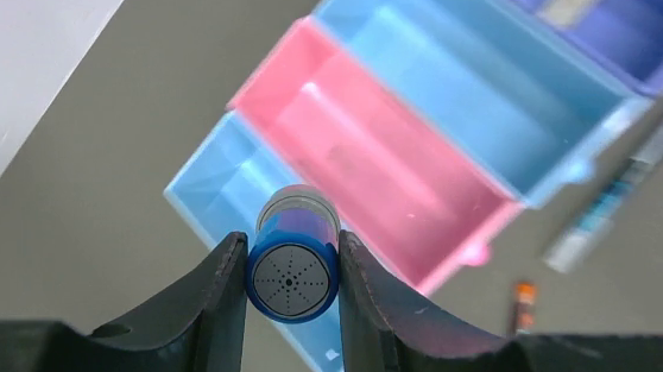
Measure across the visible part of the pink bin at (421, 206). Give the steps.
Real size ≈ 18.1 cm
Edge pixels: (261, 64), (483, 262)
Size in the image = √((483 - 261)² + (262 - 64)²) = 297 px
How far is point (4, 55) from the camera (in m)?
0.38
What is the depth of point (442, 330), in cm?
7.3
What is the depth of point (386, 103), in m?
0.33
